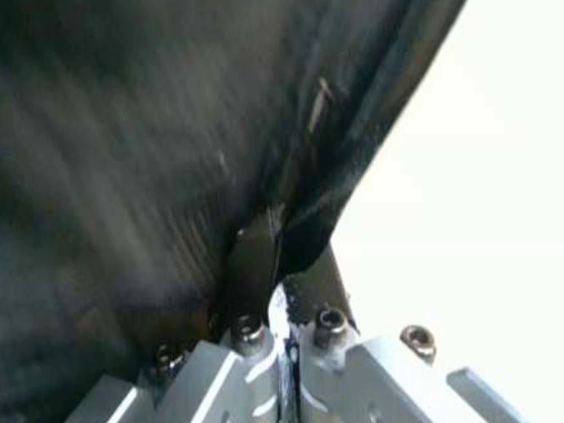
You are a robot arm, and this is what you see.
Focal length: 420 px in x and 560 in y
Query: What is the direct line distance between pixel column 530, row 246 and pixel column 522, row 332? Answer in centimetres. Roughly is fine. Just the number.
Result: 7
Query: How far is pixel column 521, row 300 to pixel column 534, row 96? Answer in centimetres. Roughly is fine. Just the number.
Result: 15
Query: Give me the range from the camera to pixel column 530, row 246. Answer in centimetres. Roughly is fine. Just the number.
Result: 41
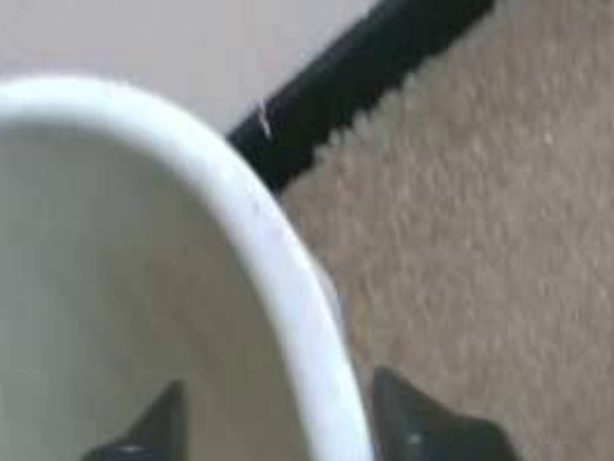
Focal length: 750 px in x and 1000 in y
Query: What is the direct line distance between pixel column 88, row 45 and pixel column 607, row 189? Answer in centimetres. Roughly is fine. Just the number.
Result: 29
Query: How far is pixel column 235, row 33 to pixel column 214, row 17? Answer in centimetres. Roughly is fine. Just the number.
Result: 2
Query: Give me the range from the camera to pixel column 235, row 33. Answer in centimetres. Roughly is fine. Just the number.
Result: 50
